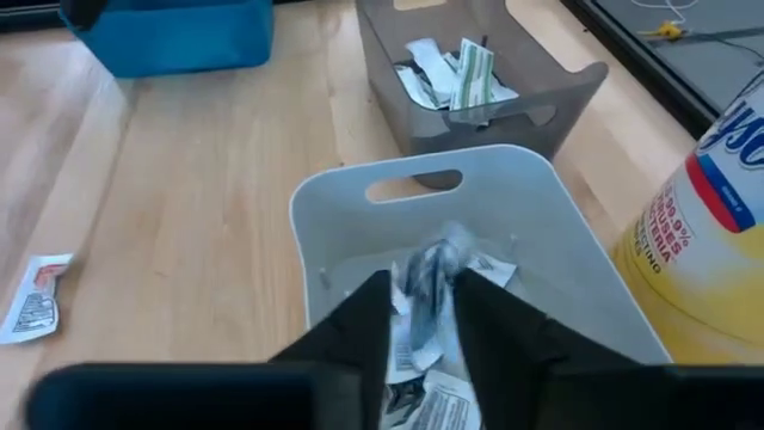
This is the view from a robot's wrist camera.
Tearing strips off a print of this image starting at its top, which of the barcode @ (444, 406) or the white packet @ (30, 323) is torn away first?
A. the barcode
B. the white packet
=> B
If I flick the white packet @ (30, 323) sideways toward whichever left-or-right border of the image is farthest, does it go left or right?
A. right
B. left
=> A
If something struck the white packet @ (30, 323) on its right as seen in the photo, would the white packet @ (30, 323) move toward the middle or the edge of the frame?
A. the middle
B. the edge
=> B
